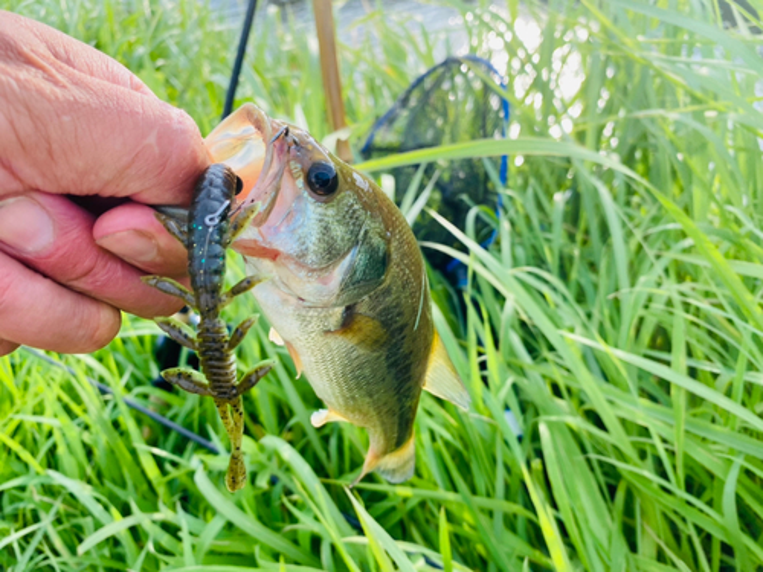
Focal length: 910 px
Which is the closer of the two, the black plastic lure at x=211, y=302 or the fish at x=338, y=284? the black plastic lure
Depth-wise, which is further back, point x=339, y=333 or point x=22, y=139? point x=339, y=333
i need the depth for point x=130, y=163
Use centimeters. ~26.9cm
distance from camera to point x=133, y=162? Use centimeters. ~26.9cm
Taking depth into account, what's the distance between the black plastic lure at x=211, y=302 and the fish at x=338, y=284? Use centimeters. ~5.2cm
